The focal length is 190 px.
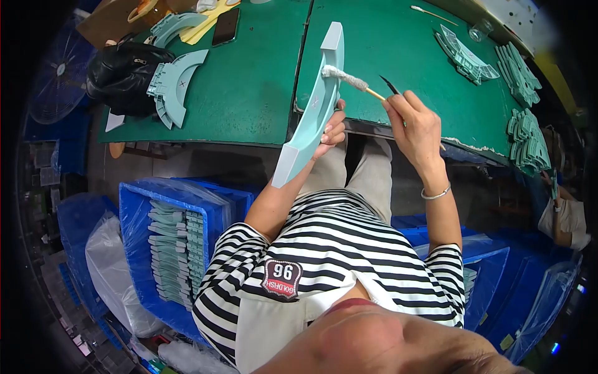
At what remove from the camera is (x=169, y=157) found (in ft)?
3.935

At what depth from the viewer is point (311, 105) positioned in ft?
0.847

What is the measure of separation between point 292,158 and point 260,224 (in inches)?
7.28

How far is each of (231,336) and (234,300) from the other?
42 mm

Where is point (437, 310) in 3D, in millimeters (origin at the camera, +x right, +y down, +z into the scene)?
(176, 163, 173)

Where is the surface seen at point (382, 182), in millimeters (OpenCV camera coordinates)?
(264, -24, 629)

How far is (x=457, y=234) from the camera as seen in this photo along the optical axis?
0.933 ft

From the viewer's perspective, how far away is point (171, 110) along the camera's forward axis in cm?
40.2

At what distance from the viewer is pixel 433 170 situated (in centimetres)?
25.0

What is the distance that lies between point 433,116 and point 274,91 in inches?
14.28

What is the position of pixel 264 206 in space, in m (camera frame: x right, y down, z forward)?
(-0.083, 0.033, 0.373)

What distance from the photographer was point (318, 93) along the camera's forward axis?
26.0 cm

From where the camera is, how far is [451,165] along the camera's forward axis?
0.967 metres

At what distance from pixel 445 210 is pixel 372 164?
1.314 ft

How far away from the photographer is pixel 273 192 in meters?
0.370

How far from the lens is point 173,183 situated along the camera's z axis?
0.656 metres
